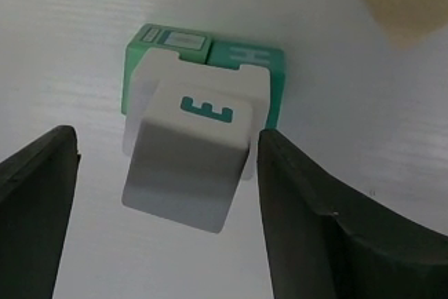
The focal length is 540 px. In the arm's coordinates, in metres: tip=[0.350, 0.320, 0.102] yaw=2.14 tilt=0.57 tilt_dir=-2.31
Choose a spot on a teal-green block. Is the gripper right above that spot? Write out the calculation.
Teal-green block: at (226, 54)
Where the gripper would land: (164, 141)
Error right in the picture ≈ 0.011 m
Error up in the picture ≈ 0.006 m
Picture right, in the arm's axes = (cos(yaw), sin(yaw)) = (cos(2.14), sin(2.14)) = (-0.539, 0.842)
Picture up, in the arm's axes = (-sin(yaw), cos(yaw)) = (-0.842, -0.539)
Move = error right × picture right + error up × picture up = 0.011 × (-0.539, 0.842) + 0.006 × (-0.842, -0.539) = (-0.011, 0.006) m
Target = tip + move = (0.350, 0.320) + (-0.011, 0.006) = (0.339, 0.326) m
Distance to move = √((-0.011)² + 0.006²) = 0.013 m
Lined up (within 0.02 m)? 0.013 < 0.02, so yes
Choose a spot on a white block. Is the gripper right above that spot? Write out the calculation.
White block: at (193, 138)
Where the gripper would land: (164, 141)
Error right in the picture ≈ 0.009 m
Error up in the picture ≈ 0.004 m
Picture right, in the arm's axes = (cos(yaw), sin(yaw)) = (cos(2.14), sin(2.14)) = (-0.539, 0.842)
Picture up, in the arm's axes = (-sin(yaw), cos(yaw)) = (-0.842, -0.539)
Move = error right × picture right + error up × picture up = 0.009 × (-0.539, 0.842) + 0.004 × (-0.842, -0.539) = (-0.008, 0.005) m
Target = tip + move = (0.350, 0.320) + (-0.008, 0.005) = (0.342, 0.325) m
Distance to move = √((-0.008)² + 0.005²) = 0.009 m
Lined up (within 0.02 m)? 0.009 < 0.02, so yes
